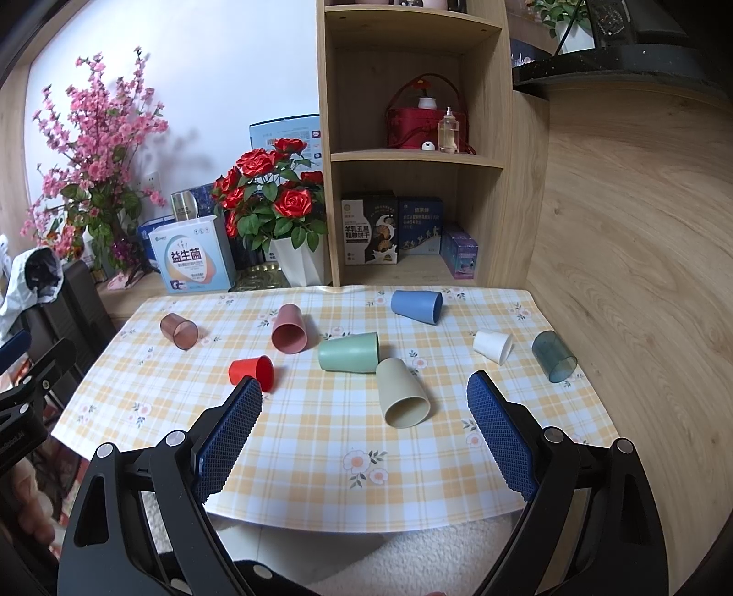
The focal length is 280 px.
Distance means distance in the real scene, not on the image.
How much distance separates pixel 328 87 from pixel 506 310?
0.68 meters

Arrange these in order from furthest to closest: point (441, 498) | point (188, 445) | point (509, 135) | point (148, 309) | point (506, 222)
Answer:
1. point (148, 309)
2. point (506, 222)
3. point (509, 135)
4. point (441, 498)
5. point (188, 445)

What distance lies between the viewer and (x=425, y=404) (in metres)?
0.40

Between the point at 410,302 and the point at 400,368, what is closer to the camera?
the point at 400,368

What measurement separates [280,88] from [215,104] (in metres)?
0.26

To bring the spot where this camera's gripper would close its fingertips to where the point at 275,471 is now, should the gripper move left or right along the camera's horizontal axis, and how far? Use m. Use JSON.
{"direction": "left", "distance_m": 0.125}

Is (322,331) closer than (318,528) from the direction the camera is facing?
No

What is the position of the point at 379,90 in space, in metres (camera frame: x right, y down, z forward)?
(0.057, -0.692, 0.723)

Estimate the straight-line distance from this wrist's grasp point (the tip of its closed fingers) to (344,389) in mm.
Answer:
366

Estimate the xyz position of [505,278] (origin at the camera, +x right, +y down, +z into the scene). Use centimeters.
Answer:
(40.6, -7.4, 72.1)

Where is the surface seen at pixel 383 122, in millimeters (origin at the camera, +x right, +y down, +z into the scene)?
(71, -593, 782)

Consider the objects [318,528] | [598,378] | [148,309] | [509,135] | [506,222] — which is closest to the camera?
[318,528]

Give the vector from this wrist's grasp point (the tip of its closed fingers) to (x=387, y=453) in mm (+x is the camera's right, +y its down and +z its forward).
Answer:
(37, 179, 242)

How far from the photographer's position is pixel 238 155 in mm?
861

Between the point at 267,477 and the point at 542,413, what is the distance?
457mm

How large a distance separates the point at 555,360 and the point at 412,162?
0.76m

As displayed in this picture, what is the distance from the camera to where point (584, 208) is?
427 millimetres

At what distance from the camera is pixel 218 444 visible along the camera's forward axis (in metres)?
0.07

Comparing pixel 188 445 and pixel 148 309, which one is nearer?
pixel 188 445

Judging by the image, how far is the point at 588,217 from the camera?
423 mm

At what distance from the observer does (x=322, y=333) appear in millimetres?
610

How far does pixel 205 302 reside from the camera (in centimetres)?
73.6

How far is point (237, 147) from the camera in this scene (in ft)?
2.77

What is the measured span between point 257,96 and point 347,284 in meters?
0.74

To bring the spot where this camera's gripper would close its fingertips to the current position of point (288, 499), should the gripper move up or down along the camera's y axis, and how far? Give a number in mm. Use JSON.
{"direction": "down", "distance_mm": 227}

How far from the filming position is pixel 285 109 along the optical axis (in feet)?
2.55

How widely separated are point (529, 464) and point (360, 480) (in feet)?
1.11
